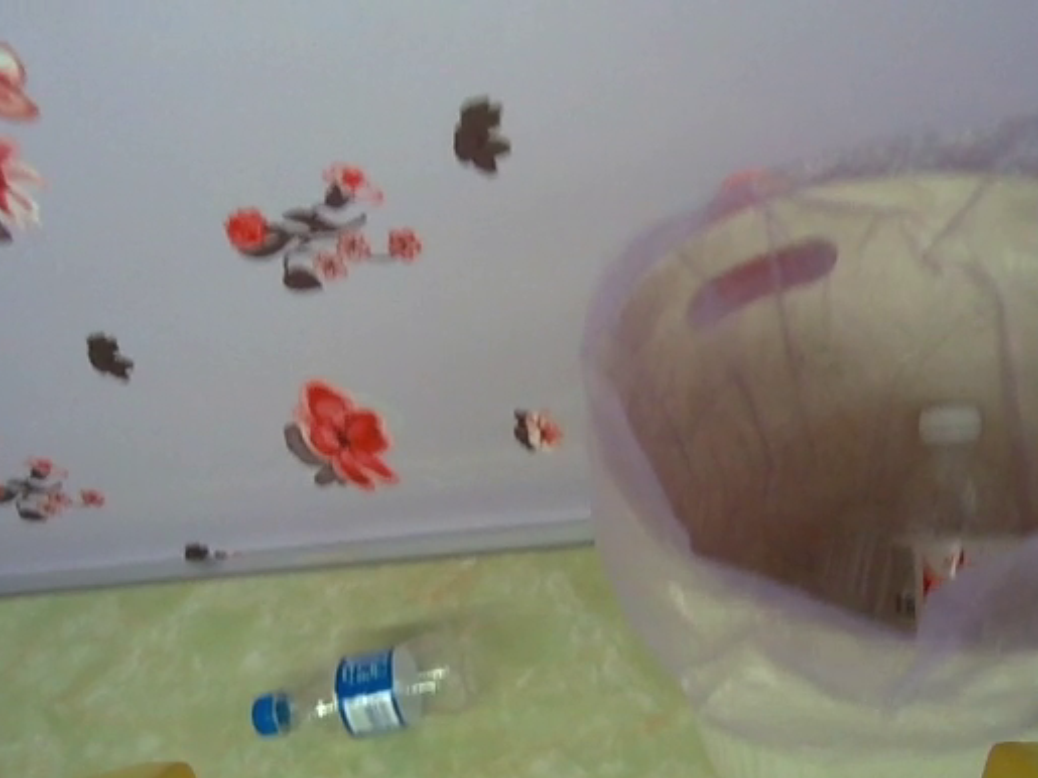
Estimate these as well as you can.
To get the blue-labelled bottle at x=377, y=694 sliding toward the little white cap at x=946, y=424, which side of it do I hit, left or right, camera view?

Left.

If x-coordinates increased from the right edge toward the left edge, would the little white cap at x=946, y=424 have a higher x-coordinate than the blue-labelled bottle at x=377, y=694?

No.

